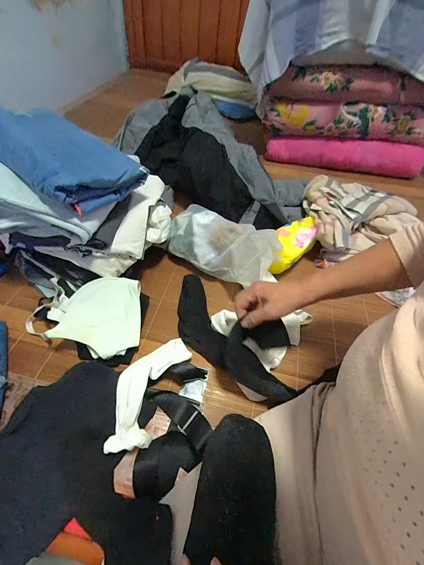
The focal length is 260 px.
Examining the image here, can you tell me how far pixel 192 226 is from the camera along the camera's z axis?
0.63 meters

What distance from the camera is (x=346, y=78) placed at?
0.87 metres

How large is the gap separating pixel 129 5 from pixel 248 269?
1921 millimetres

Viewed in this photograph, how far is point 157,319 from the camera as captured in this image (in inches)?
22.61

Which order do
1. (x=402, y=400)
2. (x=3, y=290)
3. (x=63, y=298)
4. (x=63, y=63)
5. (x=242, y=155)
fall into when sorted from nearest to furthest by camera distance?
(x=402, y=400) → (x=63, y=298) → (x=3, y=290) → (x=242, y=155) → (x=63, y=63)

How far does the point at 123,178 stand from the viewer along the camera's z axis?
484 millimetres

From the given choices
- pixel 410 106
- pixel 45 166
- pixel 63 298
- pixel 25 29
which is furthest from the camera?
pixel 25 29

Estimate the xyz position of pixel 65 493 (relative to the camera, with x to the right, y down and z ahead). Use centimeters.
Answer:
(-21.3, 30.6, 37.7)

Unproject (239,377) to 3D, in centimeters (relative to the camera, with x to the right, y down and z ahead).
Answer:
(4.8, 16.6, 45.2)

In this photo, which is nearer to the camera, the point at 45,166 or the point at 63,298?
the point at 45,166

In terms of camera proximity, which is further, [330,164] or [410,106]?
[330,164]

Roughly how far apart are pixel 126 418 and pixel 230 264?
0.36 m

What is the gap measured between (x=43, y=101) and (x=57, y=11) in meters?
0.44

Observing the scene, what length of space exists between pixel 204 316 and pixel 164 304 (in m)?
0.10

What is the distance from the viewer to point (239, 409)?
0.48m

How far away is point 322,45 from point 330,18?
0.07m

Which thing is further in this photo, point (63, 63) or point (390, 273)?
point (63, 63)

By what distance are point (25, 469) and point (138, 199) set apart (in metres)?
0.50

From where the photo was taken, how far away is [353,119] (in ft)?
3.07

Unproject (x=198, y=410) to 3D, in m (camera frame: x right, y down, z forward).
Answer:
(-0.024, 0.226, 0.459)

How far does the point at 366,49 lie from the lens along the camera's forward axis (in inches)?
30.32

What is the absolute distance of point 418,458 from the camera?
6.83 inches

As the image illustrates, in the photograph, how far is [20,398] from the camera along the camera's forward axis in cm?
45.0
